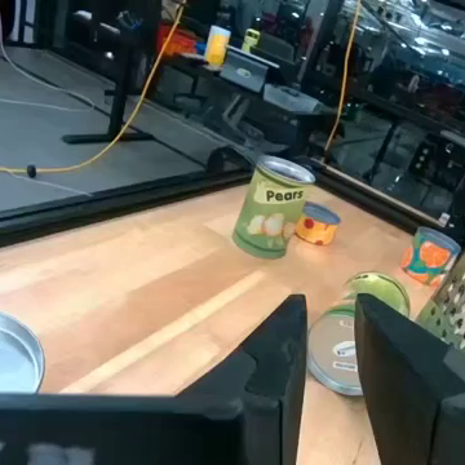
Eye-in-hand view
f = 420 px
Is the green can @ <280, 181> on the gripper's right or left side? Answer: Left
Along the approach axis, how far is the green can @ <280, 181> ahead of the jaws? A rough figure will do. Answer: 13 in
